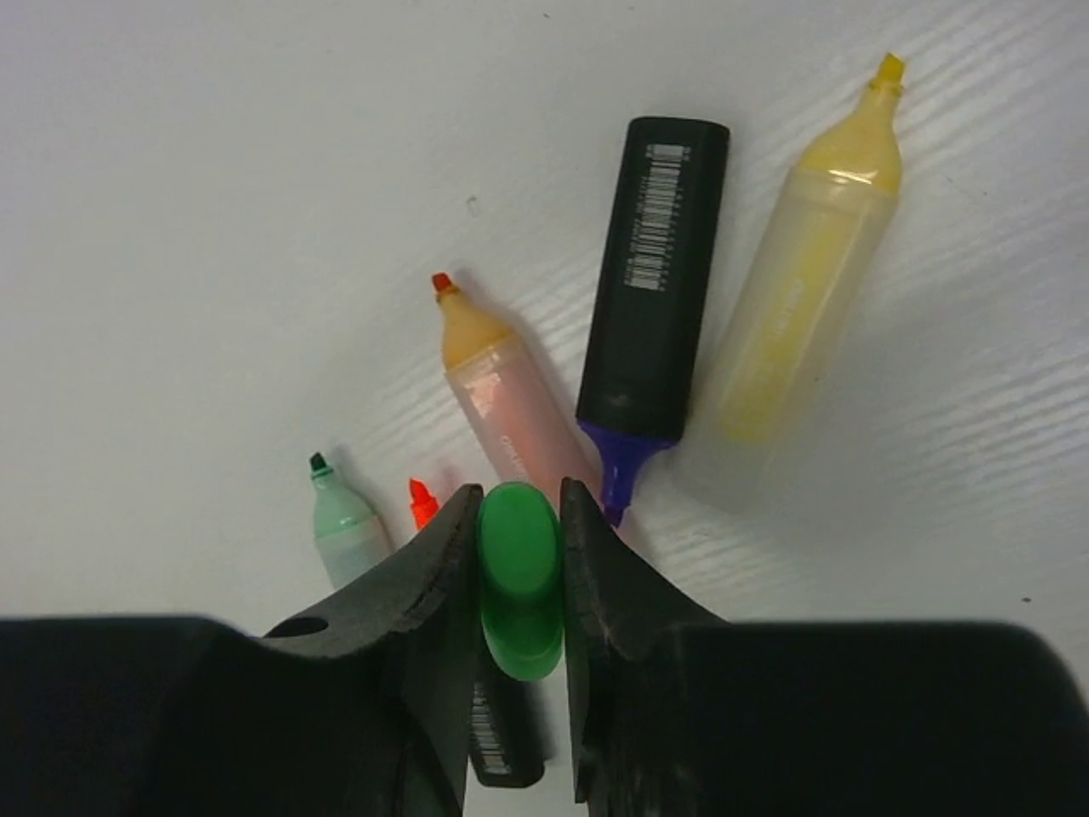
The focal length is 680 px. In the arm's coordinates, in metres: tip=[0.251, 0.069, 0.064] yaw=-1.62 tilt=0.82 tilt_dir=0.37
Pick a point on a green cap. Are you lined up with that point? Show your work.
Green cap: at (516, 523)
Where the gripper would land if lowered vertically: (577, 470)
Gap right in the image ≈ 0.008 m (measured in the arm's xy plane; from this camera angle, the point appears left of the landing spot)
Gap up in the image ≈ 0.001 m
Image right, in the arm's axes = (cos(yaw), sin(yaw)) = (cos(-1.62), sin(-1.62)) = (-0.049, -0.999)
Image up, in the arm's axes = (-sin(yaw), cos(yaw)) = (0.999, -0.049)
Move = gap right × image right + gap up × image up = 0.008 × (-0.049, -0.999) + 0.001 × (0.999, -0.049) = (0.001, -0.008) m
New position = tip + move = (0.251, 0.069) + (0.001, -0.008) = (0.252, 0.061) m
Length of the move = √(0.001² + (-0.008)²) = 0.008 m
Lined up (within 0.02 m)? 0.008 < 0.02, so yes
